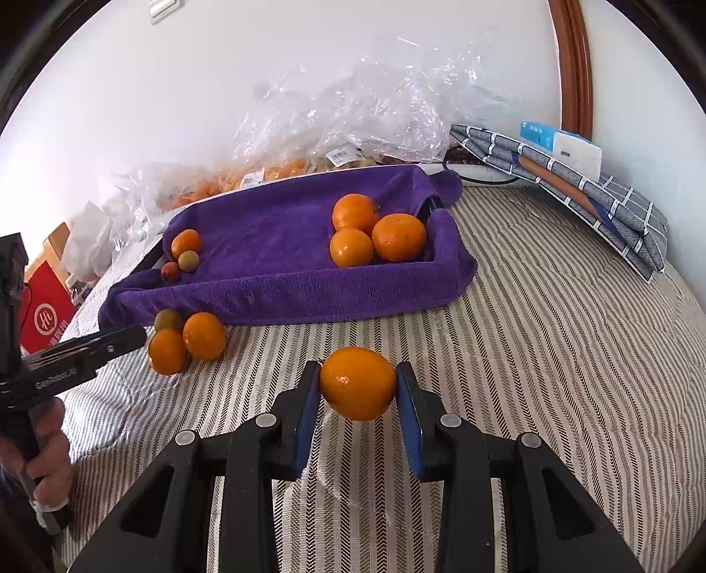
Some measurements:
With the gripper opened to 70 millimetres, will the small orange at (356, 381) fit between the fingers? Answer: Yes
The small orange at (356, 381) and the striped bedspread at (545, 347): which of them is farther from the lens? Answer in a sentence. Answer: Of the small orange at (356, 381) and the striped bedspread, the one with the larger depth is the striped bedspread.
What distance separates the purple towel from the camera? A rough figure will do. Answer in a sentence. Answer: Seen from the camera, the purple towel lies at a depth of 300 millimetres.
